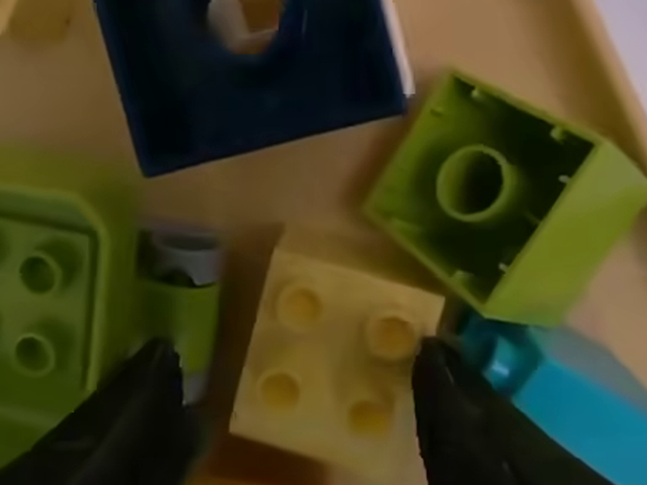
Would pushing the cyan block located at 592,404 toward the gripper mean moving it rightward in the camera's view?
[A] no
[B] yes
[A]

A box must be placed so both the cyan block located at 592,404 and the pale yellow four-stud block located at 336,354 are to its right in the image. Which one should it sit just beside, the pale yellow four-stud block located at 336,354 or the cyan block located at 592,404?
[A] the pale yellow four-stud block
[B] the cyan block
[A]

False or true: from the camera, it is false that the pale yellow four-stud block located at 336,354 is right of the green block located at 506,191?
[A] false
[B] true
[B]

After a quarter turn to the right, which edge would the green block located at 506,191 be closer to, the bottom or top?
[A] top
[B] bottom
[B]

